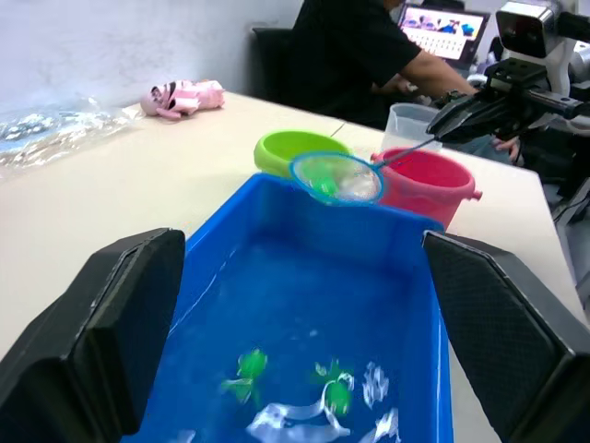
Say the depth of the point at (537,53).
29.3 centimetres
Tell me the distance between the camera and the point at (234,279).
34.1 centimetres
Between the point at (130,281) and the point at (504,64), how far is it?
36.2 centimetres
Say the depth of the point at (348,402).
24.2 centimetres
